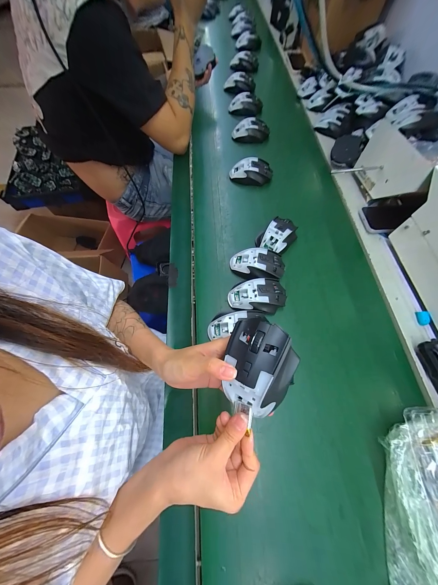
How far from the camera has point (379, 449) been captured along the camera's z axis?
329mm

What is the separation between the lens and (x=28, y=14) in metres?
0.411

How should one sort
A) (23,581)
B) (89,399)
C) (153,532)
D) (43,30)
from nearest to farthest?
1. (23,581)
2. (89,399)
3. (43,30)
4. (153,532)

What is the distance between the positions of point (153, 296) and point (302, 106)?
34.06 inches

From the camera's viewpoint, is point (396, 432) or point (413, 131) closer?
point (396, 432)

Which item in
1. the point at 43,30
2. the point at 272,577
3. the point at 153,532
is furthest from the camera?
the point at 153,532

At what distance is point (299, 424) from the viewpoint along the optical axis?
13.33 inches

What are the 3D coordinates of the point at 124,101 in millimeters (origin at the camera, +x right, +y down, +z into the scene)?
(-231, -466, 498)

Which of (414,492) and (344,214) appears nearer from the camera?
(414,492)

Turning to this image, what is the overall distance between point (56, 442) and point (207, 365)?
0.508 ft

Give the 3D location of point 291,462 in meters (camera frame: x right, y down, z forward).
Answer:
(0.117, 0.271, 0.326)

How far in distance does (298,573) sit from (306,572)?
1.1cm

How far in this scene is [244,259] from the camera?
17.57 inches

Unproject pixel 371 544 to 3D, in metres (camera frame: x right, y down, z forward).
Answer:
(0.215, 0.357, 0.288)

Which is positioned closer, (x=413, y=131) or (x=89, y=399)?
(x=89, y=399)

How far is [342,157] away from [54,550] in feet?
2.815

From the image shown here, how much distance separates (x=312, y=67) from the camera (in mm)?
811

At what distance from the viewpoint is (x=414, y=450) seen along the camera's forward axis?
0.955 feet

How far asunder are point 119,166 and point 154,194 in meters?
0.165

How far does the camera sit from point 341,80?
1.415ft

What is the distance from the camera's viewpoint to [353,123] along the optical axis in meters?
0.633

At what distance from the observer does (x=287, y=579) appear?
0.887ft

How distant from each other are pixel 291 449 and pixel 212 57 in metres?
1.160
